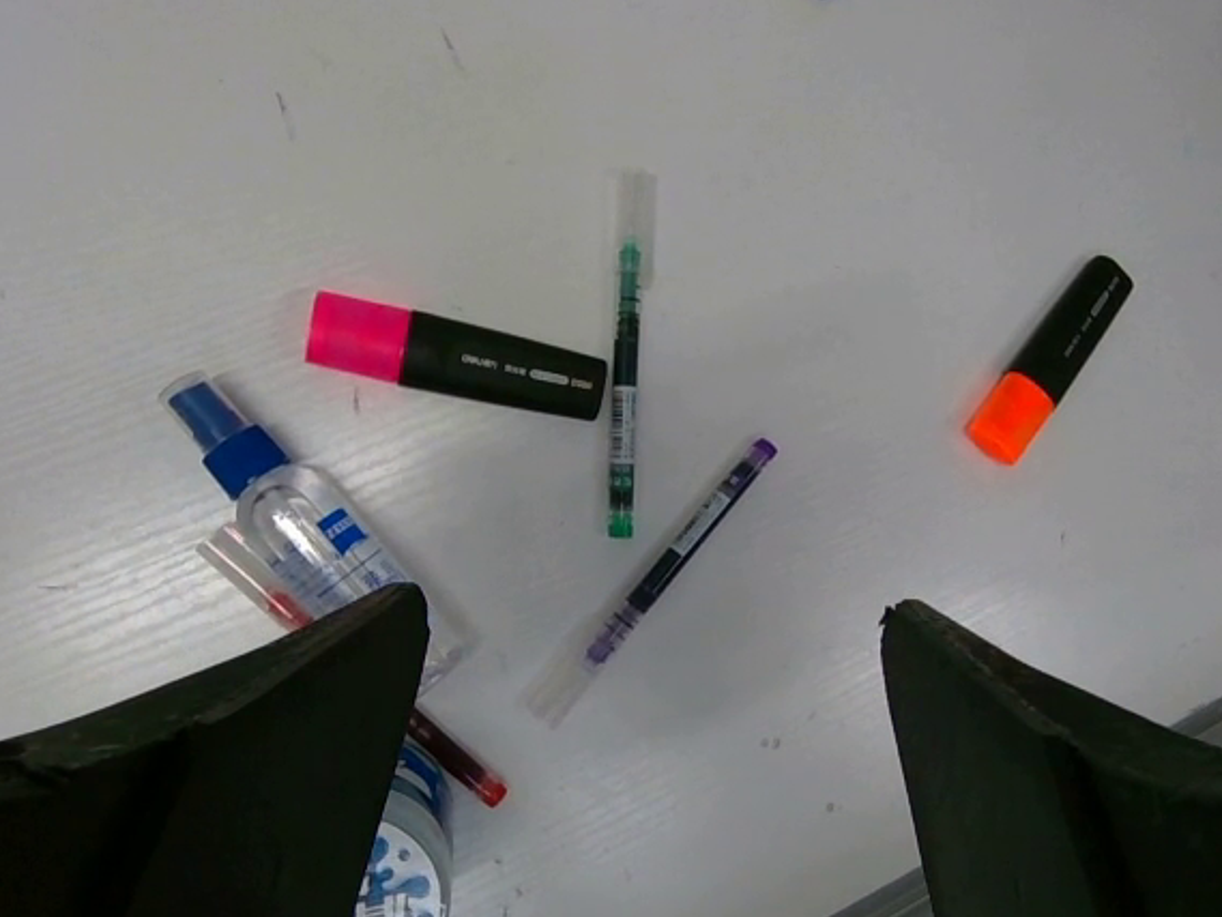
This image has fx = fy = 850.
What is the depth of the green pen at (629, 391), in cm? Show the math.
Real size ~ 14.3 cm
Edge pixels: (624, 538), (637, 171)
Size in pixels = sqrt((637 - 624)**2 + (538 - 171)**2) = 367 px
Distance = focal length * real size / size in pixels = 850 * 14.3 / 367 = 33.1 cm
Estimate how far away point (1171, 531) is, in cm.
40.1
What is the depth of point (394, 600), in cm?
13.8
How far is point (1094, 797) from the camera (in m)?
0.072
